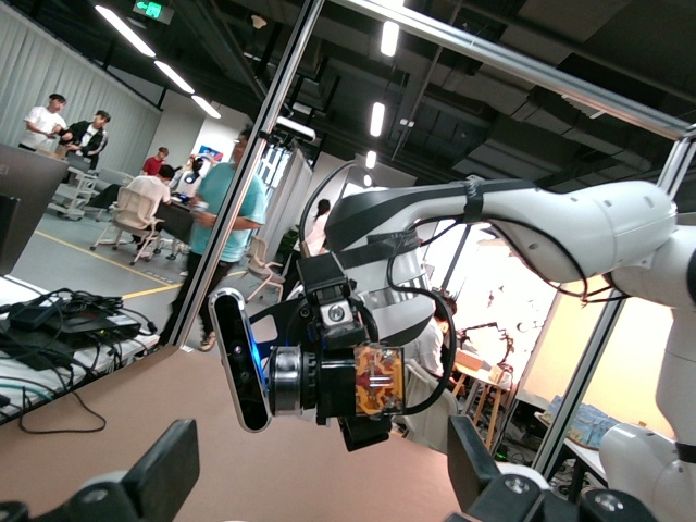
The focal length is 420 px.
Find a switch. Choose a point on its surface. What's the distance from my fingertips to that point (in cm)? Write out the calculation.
Where the fingertips would meet: at (325, 424), depth ≈ 16.4 cm
Switch: at (378, 381), depth ≈ 33.0 cm
Forward = object depth - fingertip depth = 33.0 - 16.4 = 16.6 cm
Right of the fingertips ≈ 3.2 cm
Down from the fingertips ≈ 2.8 cm
Distance = √(forward² + right² + down²) = √(16.6² + 3.2² + 2.8²) = 17.1 cm
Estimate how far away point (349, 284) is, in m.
0.393
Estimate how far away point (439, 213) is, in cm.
51.4
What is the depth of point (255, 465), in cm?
88.3
